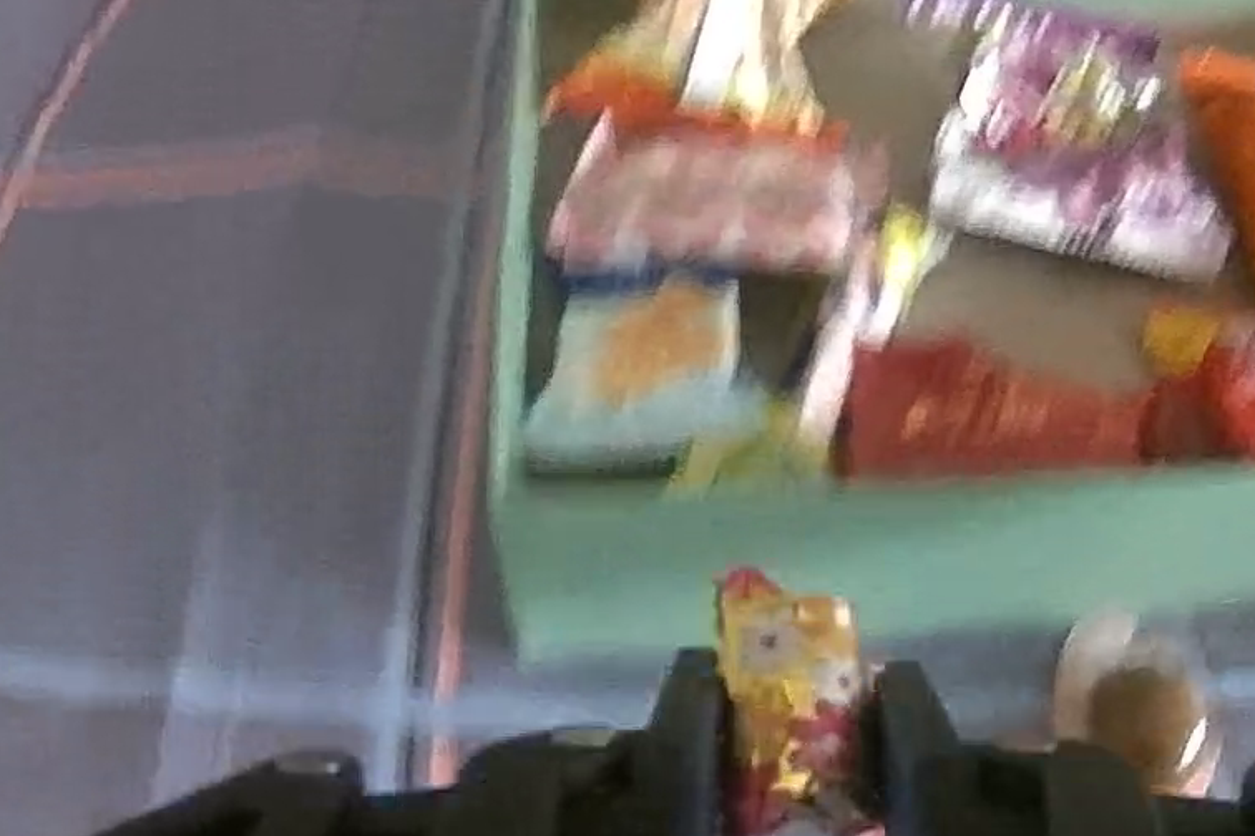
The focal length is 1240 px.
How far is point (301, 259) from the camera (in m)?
0.32
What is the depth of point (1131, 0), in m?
0.42
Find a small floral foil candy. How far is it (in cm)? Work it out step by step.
Position in the image: (787, 725)
Opposite edges: (786, 589), (801, 813)
Size in the image = sqrt((801 - 786)**2 + (813 - 589)**2) = 225 px
True size ~ 2.5 cm
Distance from the camera = focal length * true size / size in the image = 1240 * 2.5 / 225 = 13.8 cm
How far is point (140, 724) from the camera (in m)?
0.23
